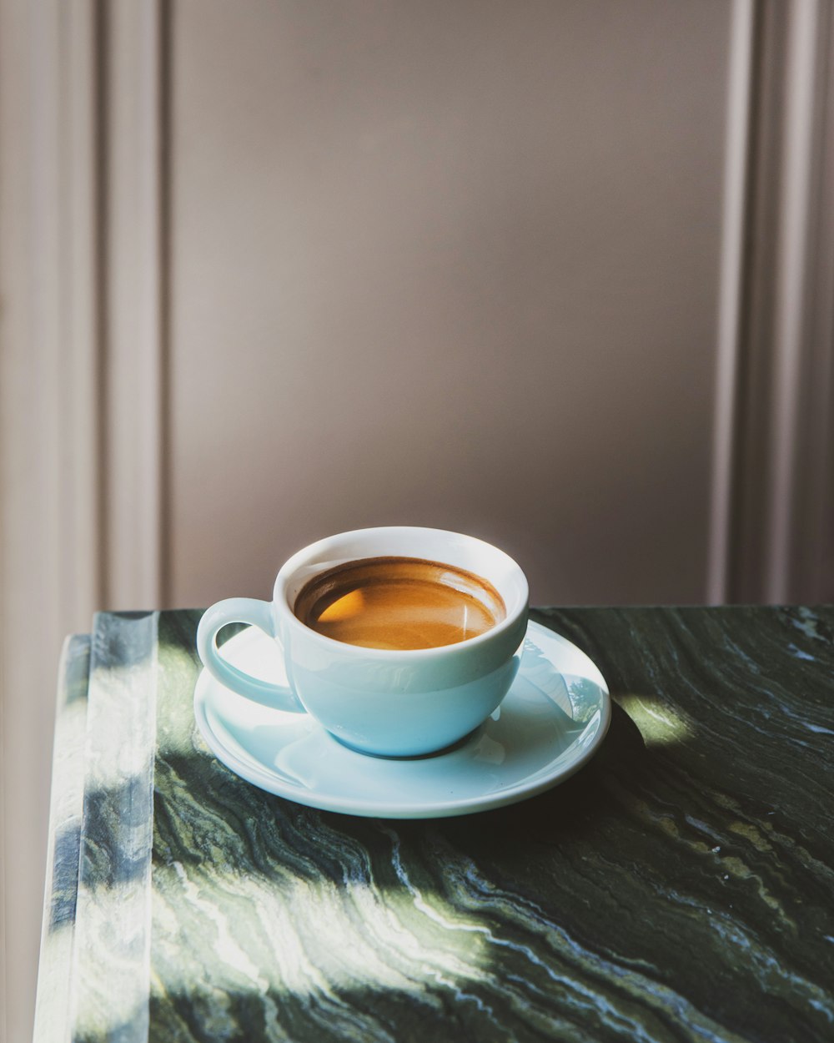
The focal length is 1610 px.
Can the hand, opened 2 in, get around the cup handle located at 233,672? Yes
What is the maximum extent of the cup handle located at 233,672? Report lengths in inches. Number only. 1.7
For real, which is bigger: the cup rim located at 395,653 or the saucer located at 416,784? saucer
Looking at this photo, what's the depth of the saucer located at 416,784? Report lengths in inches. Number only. 22.0
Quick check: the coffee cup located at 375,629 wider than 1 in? Yes
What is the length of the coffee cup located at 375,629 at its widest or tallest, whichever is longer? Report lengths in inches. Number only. 4.7
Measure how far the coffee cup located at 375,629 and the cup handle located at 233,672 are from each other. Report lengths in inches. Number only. 2.1
